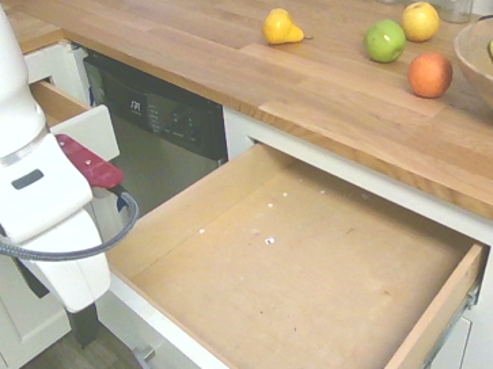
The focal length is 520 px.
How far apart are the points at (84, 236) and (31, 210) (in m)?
0.044
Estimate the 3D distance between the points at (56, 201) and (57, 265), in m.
0.048
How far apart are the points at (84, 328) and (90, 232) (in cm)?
13.9
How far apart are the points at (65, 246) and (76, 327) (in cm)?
12.8
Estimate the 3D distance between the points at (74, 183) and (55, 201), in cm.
2.0
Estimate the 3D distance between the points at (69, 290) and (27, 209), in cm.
7.3
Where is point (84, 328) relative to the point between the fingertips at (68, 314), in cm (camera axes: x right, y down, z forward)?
3.5, -0.2, -4.5
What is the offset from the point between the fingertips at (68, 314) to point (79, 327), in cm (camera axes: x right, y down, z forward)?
3.3, -0.6, -5.2
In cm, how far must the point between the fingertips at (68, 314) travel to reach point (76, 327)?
6.4
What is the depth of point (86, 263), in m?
0.400
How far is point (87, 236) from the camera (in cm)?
39.8
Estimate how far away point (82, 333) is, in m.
0.482
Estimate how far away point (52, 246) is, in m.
0.382
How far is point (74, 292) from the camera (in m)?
0.399
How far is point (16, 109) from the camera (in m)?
0.382
